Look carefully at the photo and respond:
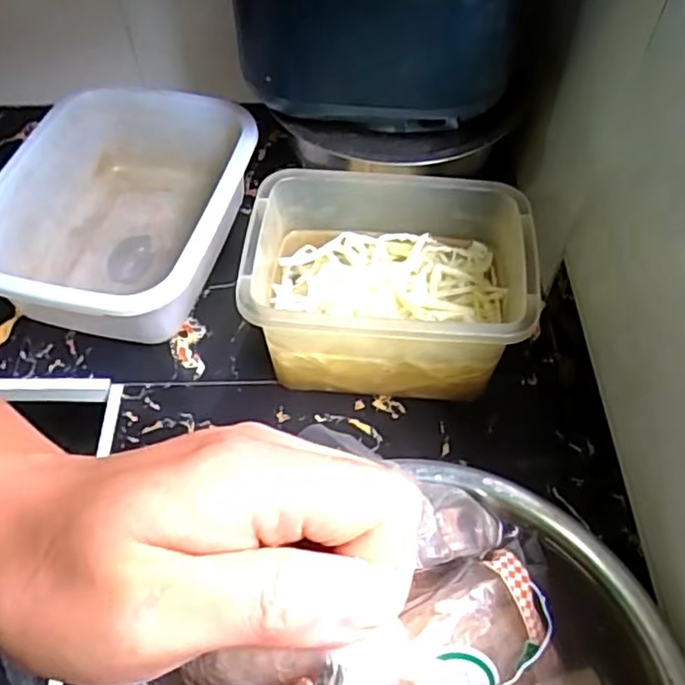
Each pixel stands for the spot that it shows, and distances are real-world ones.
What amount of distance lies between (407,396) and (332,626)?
489 mm

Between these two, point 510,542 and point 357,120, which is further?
point 357,120

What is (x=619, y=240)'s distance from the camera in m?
0.569

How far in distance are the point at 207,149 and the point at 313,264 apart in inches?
8.98

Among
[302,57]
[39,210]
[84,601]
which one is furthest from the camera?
[39,210]

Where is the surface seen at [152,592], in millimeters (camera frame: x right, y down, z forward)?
(-44, 57, 151)

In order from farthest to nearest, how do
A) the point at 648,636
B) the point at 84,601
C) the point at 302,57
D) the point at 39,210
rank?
1. the point at 39,210
2. the point at 302,57
3. the point at 648,636
4. the point at 84,601

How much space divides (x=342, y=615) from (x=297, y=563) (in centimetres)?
1.6

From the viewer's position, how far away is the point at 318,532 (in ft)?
0.543

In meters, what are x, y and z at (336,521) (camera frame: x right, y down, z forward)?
(-0.002, 0.045, 0.164)

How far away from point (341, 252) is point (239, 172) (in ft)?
0.416

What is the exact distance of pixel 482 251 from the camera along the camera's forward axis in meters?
0.636

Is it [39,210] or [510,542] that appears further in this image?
[39,210]

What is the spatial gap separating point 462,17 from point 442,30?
19 mm

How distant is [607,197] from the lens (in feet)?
1.846

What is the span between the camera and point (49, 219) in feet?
2.459

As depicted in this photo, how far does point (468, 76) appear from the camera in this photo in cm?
54.3

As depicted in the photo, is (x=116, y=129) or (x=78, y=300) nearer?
(x=78, y=300)

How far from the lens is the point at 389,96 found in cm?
57.9

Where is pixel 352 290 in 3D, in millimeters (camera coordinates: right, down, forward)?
(9, -50, 633)

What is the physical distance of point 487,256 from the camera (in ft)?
2.075

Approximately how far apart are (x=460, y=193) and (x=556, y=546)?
1.024 ft

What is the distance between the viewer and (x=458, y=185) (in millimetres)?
598
